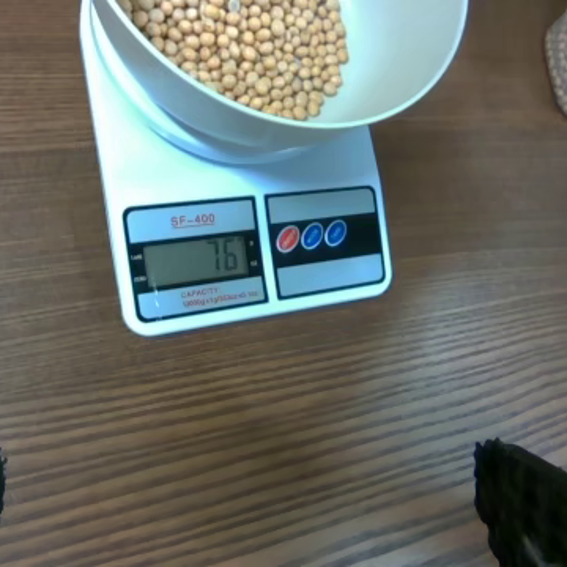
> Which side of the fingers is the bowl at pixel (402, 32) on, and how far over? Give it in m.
right: 0.074 meters
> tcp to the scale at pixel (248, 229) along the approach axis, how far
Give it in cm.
roughly 17.8 centimeters
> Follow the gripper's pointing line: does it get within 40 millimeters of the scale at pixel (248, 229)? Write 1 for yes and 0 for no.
1
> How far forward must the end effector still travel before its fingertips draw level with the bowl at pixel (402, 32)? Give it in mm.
roughly 207 millimeters
